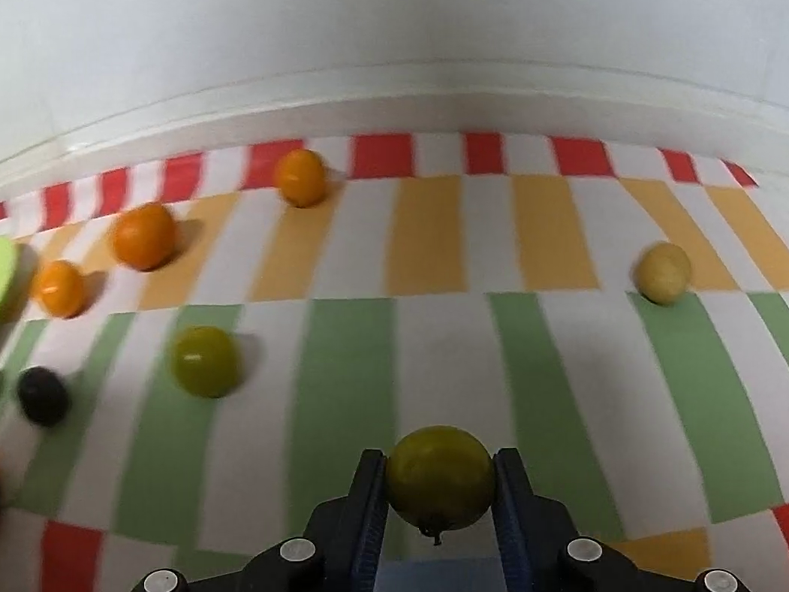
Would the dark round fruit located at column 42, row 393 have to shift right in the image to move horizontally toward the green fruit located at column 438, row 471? yes
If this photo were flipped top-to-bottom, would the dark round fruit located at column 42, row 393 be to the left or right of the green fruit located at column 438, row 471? left
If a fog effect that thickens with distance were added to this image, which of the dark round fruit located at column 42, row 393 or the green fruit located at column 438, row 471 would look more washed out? the dark round fruit
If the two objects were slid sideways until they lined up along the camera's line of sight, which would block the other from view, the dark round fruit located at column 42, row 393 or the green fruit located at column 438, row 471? the green fruit
